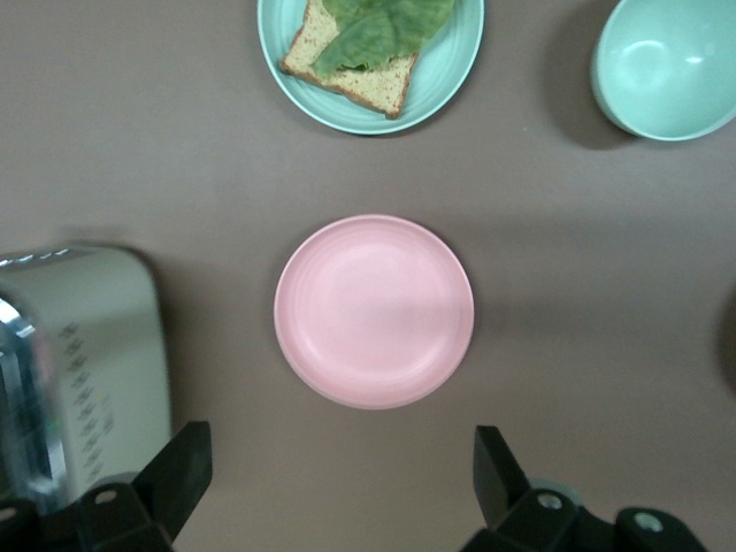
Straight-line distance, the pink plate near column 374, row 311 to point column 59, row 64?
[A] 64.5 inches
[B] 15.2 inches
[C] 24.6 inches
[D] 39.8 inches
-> [B] 15.2 inches
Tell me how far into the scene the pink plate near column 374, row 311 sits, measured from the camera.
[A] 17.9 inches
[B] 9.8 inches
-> [A] 17.9 inches
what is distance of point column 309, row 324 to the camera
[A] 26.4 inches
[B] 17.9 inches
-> [B] 17.9 inches
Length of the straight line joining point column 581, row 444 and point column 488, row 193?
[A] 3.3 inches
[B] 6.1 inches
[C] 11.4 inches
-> [C] 11.4 inches
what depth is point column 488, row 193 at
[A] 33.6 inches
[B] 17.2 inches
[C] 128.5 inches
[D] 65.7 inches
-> [B] 17.2 inches
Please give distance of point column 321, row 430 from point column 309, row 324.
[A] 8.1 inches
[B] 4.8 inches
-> [B] 4.8 inches
